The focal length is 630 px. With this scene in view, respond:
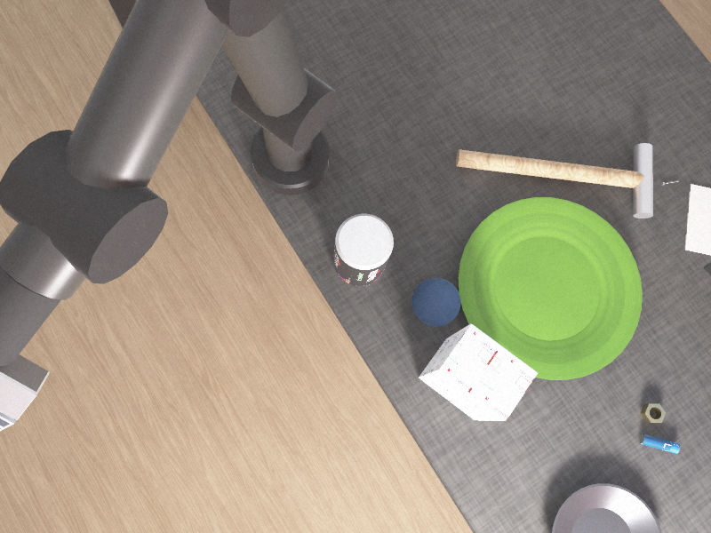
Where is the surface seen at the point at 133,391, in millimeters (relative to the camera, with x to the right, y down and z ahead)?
(-592, 334, 1680)

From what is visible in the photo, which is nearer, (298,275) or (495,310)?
(495,310)

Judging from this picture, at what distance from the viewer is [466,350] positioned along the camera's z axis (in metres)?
0.729

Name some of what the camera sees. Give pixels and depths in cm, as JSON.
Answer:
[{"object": "ball", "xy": [435, 302], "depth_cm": 82.6}, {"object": "battery", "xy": [659, 443], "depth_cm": 85.1}, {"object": "can", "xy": [362, 249], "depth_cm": 79.1}, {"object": "nut", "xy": [659, 413], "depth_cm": 86.7}]

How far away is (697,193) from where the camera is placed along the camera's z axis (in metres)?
0.953

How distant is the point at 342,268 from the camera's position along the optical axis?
83.0cm

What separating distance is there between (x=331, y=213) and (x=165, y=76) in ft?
1.568

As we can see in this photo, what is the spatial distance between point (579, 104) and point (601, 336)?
36.3cm

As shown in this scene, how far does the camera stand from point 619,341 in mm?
878

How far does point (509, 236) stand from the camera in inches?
35.97

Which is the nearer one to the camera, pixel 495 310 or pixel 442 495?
pixel 495 310

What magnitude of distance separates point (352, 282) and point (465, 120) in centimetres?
31.3

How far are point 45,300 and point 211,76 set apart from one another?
21.77 inches

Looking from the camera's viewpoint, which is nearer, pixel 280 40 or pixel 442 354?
pixel 280 40

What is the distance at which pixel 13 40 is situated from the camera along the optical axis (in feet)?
6.225

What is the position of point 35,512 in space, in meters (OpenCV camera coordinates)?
(-0.814, 0.624, 1.597)

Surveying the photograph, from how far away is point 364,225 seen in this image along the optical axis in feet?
2.620

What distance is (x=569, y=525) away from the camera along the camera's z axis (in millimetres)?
826
